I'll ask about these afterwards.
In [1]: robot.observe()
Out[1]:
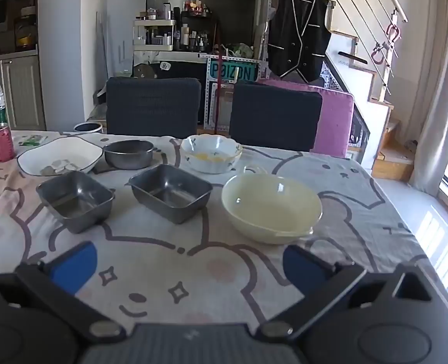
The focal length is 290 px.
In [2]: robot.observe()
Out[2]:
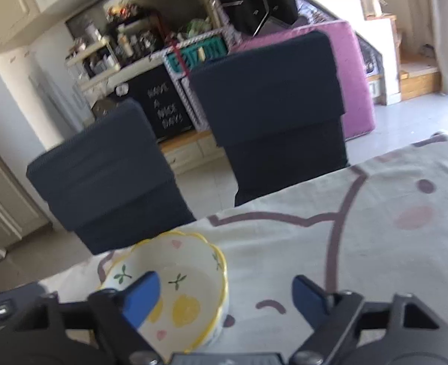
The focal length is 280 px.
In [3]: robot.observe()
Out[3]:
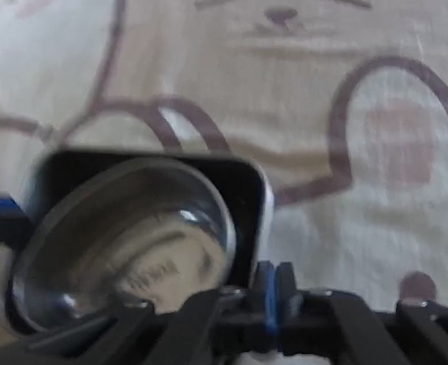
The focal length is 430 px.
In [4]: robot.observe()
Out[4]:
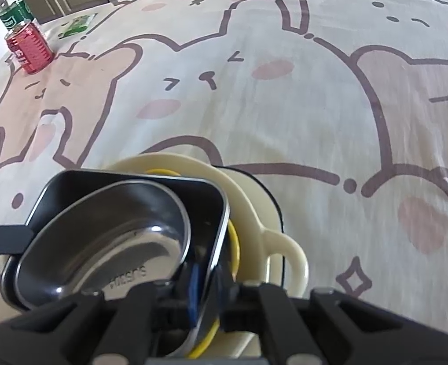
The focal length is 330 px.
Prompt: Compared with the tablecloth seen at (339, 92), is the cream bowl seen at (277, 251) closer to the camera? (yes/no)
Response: yes

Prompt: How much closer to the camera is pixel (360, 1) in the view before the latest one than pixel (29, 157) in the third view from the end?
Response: 144 cm

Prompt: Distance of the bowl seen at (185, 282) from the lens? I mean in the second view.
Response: 28 cm

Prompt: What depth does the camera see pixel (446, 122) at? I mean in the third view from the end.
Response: 148 cm

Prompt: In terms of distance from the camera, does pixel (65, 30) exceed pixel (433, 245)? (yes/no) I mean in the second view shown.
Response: yes

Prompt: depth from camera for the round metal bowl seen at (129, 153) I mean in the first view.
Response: 61 cm

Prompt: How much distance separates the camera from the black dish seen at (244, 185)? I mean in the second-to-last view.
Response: 17 cm

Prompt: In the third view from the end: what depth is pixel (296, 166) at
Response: 86 cm

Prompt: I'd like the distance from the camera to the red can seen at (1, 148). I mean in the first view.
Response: 58 cm

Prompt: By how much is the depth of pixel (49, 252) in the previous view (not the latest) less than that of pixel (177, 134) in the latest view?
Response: 15 cm

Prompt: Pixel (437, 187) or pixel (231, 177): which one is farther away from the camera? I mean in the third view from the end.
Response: pixel (231, 177)

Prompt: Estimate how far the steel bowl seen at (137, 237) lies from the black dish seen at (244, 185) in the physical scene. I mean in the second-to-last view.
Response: 6 cm

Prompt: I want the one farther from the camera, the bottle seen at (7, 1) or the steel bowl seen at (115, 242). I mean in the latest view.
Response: the bottle

